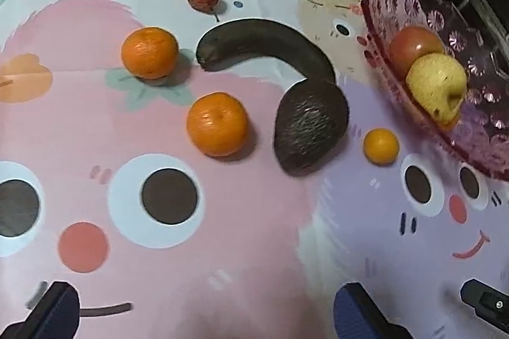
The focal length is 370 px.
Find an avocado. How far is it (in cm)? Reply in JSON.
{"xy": [311, 124], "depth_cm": 24.9}
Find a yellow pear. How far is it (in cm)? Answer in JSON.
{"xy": [435, 78], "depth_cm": 26.7}
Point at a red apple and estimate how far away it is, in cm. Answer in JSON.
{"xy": [412, 41], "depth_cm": 30.9}
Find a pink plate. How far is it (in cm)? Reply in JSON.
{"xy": [488, 138], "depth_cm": 33.3}
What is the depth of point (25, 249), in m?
0.218
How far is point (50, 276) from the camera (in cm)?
21.7
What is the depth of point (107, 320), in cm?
21.7
